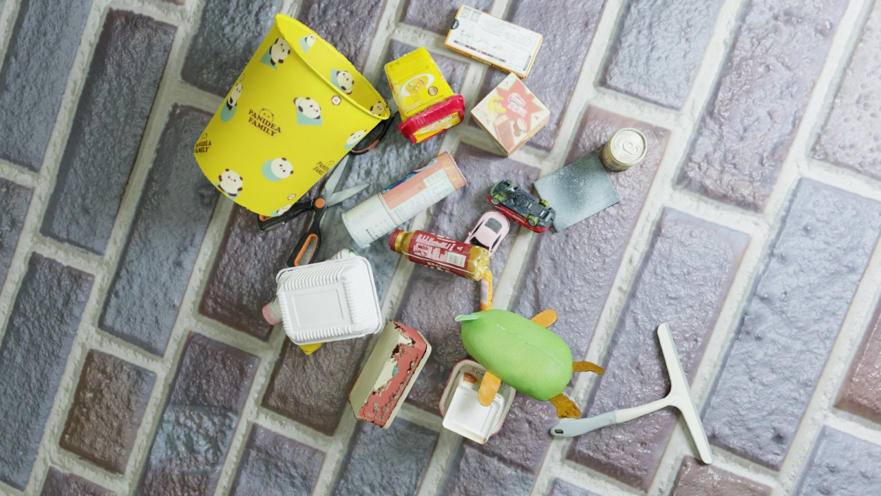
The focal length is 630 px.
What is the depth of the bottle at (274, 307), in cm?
112.2
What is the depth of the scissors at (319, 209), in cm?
113.5
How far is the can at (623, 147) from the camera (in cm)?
101.1
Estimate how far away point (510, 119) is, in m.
1.016
